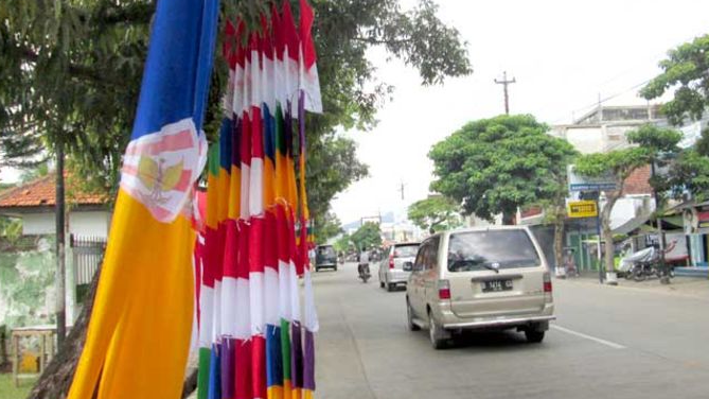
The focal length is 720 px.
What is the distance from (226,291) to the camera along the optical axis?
3909 millimetres

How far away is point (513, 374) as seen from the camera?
8.85 metres

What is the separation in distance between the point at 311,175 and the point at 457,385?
1387cm

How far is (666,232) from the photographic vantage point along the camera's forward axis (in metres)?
30.1

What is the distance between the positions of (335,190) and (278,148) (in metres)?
28.4

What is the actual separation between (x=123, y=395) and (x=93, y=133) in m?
3.46

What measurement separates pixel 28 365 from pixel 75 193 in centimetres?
861

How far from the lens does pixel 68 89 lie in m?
4.48

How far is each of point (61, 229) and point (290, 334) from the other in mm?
6621

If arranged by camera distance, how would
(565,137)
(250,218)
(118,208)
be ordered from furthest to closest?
1. (565,137)
2. (250,218)
3. (118,208)

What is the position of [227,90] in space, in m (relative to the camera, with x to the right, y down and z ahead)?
(-0.73, -0.63, 4.16)

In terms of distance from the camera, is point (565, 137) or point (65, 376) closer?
point (65, 376)

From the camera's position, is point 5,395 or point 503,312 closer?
point 5,395

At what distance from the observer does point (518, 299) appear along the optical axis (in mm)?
10615

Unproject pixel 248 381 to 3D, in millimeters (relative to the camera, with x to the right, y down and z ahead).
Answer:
(-580, 996, 3946)

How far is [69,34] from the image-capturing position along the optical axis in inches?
132

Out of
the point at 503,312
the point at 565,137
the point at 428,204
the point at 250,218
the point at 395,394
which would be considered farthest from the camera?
the point at 428,204

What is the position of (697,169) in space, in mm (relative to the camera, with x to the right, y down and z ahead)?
(11327, -997, 23181)

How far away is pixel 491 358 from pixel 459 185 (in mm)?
26020

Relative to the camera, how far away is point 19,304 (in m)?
12.7

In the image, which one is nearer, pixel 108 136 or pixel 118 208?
pixel 118 208

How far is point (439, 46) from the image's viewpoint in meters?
10.7

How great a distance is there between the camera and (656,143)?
24019mm
